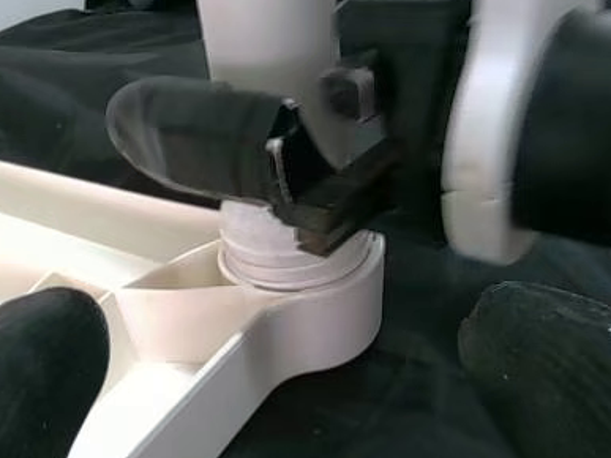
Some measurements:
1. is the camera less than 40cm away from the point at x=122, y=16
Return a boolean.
false
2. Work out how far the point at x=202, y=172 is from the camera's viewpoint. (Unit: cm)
16.5cm.
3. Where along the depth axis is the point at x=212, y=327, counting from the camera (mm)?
Estimated at 205mm.
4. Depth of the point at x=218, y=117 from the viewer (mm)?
About 157mm from the camera.
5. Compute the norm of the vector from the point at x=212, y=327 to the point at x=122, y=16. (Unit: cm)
Roughly 45.4cm.
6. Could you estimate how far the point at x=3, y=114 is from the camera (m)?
Its depth is about 0.391m.
